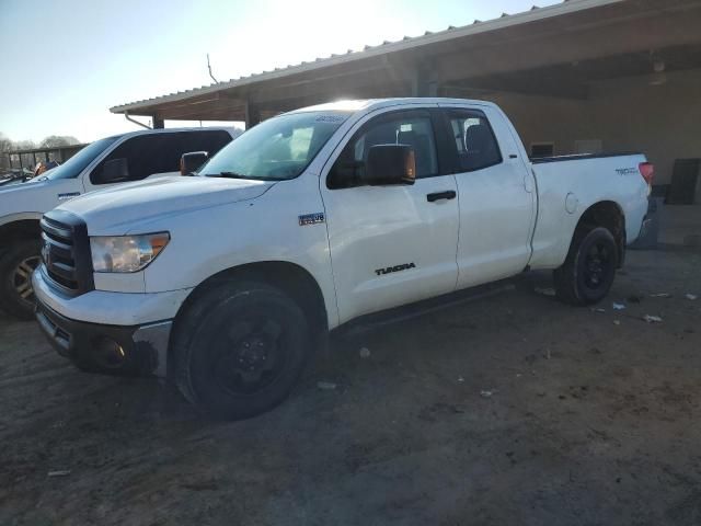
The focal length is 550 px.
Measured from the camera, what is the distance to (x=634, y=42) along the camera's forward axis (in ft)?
27.7

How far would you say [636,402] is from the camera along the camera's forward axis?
11.7 ft

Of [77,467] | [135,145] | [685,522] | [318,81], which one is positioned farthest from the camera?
[318,81]

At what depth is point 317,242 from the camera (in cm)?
344

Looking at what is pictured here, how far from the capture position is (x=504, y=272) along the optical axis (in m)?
4.68

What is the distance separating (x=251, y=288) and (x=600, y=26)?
8035mm

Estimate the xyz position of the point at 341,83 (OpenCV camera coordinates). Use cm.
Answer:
(-23, -439, 1337)

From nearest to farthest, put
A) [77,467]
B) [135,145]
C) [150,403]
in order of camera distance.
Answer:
[77,467] → [150,403] → [135,145]

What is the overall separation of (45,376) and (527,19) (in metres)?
7.35

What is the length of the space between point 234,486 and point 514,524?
1.37 meters

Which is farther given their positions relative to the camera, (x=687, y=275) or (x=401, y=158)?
(x=687, y=275)

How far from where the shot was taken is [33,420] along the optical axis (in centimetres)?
354

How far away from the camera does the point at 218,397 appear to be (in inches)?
127

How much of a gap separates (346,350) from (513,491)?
214cm

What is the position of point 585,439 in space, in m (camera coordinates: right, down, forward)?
(1.35, 1.01, 3.13)

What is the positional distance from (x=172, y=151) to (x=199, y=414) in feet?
13.7

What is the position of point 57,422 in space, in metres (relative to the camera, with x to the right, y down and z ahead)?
(-1.88, 1.02, 3.50)

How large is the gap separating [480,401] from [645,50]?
7654mm

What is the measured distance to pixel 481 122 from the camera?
4.65 m

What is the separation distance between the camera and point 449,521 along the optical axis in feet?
8.14

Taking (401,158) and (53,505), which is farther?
(401,158)

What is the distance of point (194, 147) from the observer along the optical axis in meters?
6.89

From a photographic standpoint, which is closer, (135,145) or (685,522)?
(685,522)
